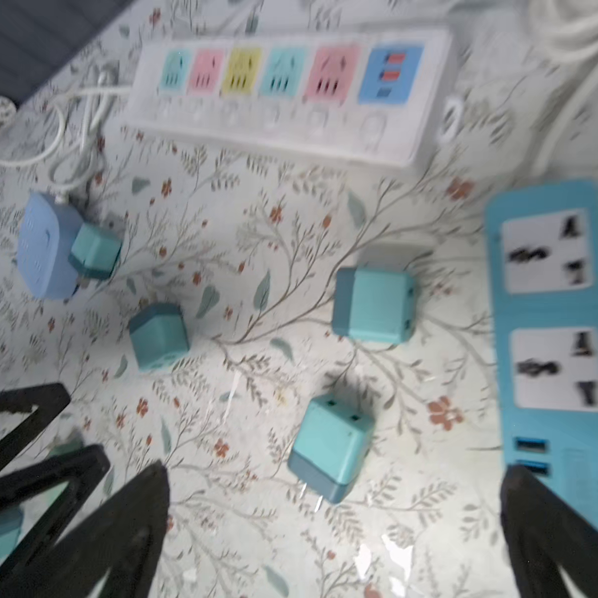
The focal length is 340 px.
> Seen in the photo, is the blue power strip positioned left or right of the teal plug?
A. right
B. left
A.
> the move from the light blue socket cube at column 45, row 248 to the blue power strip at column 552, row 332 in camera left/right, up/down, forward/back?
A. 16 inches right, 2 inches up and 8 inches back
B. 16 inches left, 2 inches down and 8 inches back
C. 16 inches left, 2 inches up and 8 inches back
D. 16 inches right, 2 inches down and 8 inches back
D.
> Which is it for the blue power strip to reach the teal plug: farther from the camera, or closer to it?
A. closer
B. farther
B.
